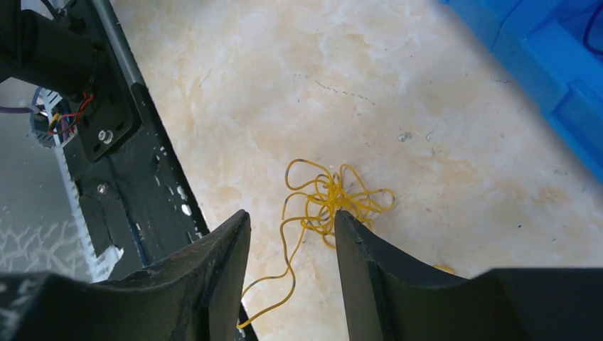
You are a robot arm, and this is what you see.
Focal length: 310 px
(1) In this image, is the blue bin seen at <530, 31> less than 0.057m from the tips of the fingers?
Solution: no
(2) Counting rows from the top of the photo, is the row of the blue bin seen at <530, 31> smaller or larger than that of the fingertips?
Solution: smaller
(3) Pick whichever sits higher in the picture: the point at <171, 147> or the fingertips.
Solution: the point at <171, 147>
